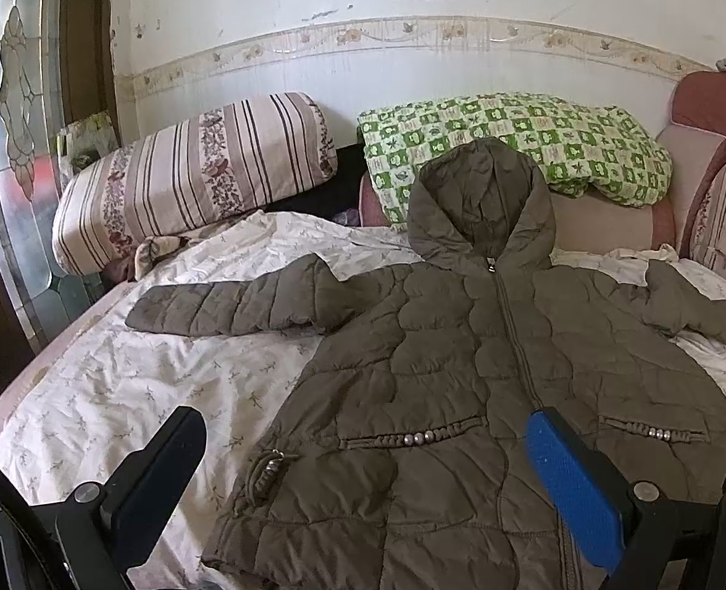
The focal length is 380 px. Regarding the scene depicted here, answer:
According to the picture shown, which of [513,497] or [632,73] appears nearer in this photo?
[513,497]

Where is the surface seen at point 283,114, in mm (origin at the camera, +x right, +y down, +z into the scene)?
(-196, -441, 841)

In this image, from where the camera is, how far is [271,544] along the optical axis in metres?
0.22

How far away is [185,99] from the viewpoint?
3.471 ft

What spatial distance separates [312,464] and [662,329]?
51.3 cm

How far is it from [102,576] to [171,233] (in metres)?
0.90

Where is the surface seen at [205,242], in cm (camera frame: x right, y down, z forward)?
(-36.0, -12.0, 81.0)

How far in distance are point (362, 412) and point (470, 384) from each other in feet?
0.39

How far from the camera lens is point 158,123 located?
1.11 metres

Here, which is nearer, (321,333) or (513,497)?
(513,497)

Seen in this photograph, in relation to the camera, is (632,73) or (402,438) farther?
(632,73)

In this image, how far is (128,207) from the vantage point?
75.7cm

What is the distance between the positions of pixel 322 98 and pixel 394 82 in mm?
215

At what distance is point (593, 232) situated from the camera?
76.0cm

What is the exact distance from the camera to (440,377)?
0.39 m

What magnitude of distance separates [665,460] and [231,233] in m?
0.87

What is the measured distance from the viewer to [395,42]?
910mm

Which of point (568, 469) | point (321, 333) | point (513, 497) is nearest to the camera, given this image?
point (568, 469)

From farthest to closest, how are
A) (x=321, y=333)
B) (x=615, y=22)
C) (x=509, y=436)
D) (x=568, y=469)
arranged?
1. (x=615, y=22)
2. (x=321, y=333)
3. (x=509, y=436)
4. (x=568, y=469)

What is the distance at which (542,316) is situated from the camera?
52.0 cm

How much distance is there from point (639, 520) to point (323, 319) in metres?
0.47

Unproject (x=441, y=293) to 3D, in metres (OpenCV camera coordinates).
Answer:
(0.121, -0.002, 0.579)

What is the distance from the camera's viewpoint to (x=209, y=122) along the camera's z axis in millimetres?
875
